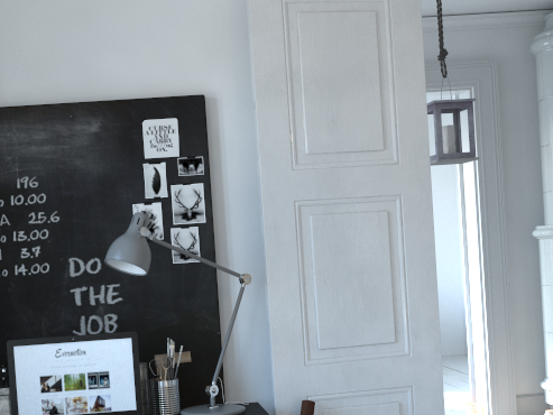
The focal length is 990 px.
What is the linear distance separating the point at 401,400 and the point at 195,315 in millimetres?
836

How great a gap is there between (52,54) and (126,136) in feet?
1.37

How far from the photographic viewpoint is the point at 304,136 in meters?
3.70

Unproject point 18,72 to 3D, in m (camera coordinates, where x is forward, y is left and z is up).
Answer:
(3.70, 0.96, 0.51)

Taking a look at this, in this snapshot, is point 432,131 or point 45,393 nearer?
point 45,393

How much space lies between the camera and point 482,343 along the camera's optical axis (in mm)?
7066

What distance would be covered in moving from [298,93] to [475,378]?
4190 mm

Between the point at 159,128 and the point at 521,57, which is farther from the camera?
the point at 521,57

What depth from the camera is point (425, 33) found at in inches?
280

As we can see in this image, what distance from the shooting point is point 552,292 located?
22.2 ft

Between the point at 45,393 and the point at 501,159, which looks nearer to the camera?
the point at 45,393

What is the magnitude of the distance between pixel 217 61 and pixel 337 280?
37.1 inches

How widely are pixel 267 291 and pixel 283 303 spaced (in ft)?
0.24

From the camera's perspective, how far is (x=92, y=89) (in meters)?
3.73

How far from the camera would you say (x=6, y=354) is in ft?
11.7

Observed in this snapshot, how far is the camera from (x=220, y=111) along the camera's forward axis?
150 inches

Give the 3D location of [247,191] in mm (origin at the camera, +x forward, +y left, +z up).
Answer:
(3805, 112, 61)

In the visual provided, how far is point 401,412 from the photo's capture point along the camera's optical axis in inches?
148

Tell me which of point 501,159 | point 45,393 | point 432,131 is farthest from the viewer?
point 501,159

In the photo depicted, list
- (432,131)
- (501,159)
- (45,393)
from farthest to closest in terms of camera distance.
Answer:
1. (501,159)
2. (432,131)
3. (45,393)

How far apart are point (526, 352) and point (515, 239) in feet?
2.61

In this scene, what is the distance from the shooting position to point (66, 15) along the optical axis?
373 centimetres

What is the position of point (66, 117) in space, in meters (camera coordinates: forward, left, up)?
(3.66, 0.77, 0.34)
